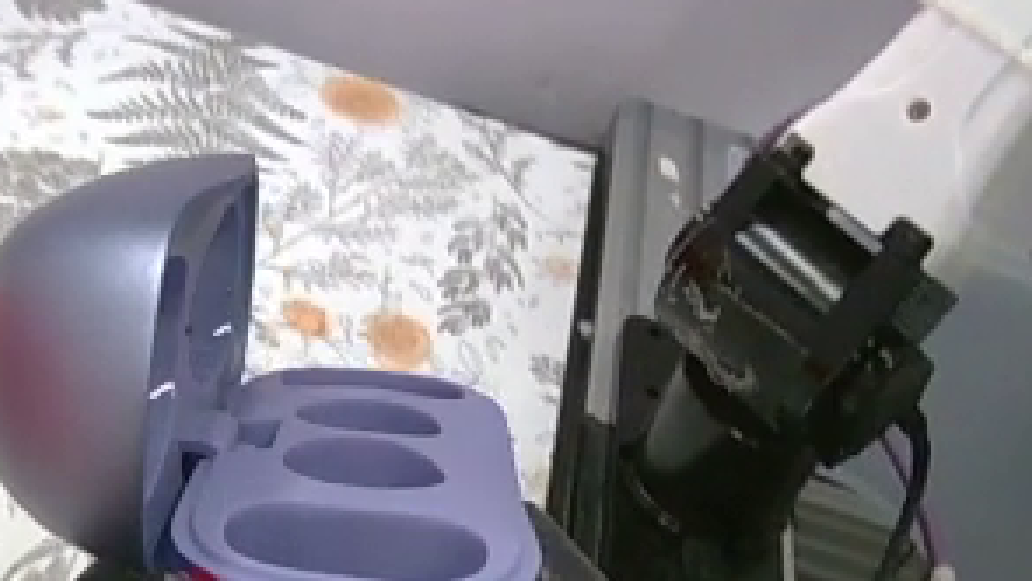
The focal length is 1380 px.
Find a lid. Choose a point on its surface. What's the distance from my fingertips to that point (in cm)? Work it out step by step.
Where the fingertips would meet: pixel (355, 522), depth ~ 14.9 cm
Lid: pixel (110, 299), depth ~ 9.6 cm
Ahead = object depth - fingertip depth = 9.6 - 14.9 = -5.3 cm
Right of the fingertips ~ -1.7 cm
Down from the fingertips ~ -2.2 cm
Total distance = sqrt(ahead**2 + right**2 + down**2) = sqrt((-5.3)**2 + (-1.7)**2 + (-2.2)**2) = 6.0 cm
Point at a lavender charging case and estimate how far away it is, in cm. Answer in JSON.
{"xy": [330, 516], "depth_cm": 10.3}
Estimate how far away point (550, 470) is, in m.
0.53
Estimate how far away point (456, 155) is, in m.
0.68
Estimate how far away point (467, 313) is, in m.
0.59
